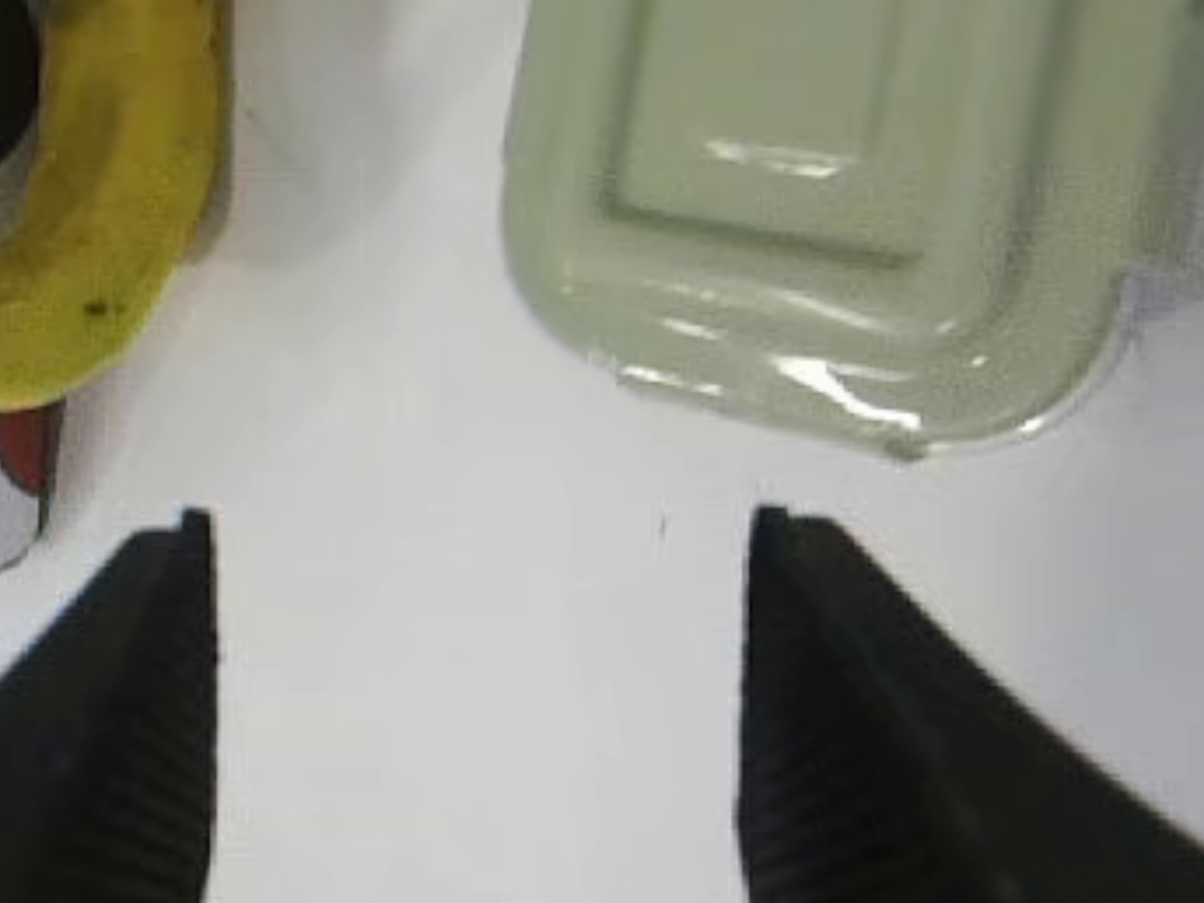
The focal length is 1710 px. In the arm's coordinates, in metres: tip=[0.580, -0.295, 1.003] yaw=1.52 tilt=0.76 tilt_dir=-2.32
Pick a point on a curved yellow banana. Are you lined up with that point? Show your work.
Curved yellow banana: at (61, 299)
Spot straight below the gripper: (1135, 457)
Offset right in the picture ≈ -0.202 m
Offset up in the picture ≈ 0.027 m
Picture right, in the arm's axes = (cos(yaw), sin(yaw)) = (cos(1.52), sin(1.52)) = (0.051, 0.999)
Picture up, in the arm's axes = (-sin(yaw), cos(yaw)) = (-0.999, 0.051)
Move = offset right × picture right + offset up × picture up = -0.202 × (0.051, 0.999) + 0.027 × (-0.999, 0.051) = (-0.037, -0.200) m
New position = tip + move = (0.580, -0.295) + (-0.037, -0.200) = (0.543, -0.495) m
Length of the move = √((-0.037)² + (-0.200)²) = 0.203 m
Lined up (within 0.02 m)? 0.203 ≥ 0.02, so no
